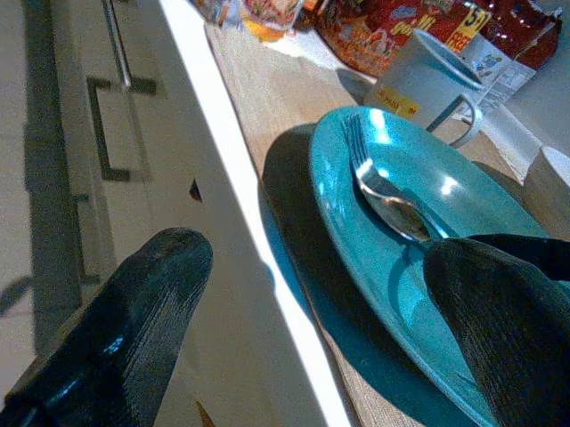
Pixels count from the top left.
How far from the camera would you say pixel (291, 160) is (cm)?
23.5 centimetres
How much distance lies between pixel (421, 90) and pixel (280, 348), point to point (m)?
0.254 metres
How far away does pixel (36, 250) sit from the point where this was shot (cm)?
81.4 centimetres
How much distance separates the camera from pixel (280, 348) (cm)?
16.0 centimetres
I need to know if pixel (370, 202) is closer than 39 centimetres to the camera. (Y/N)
Y
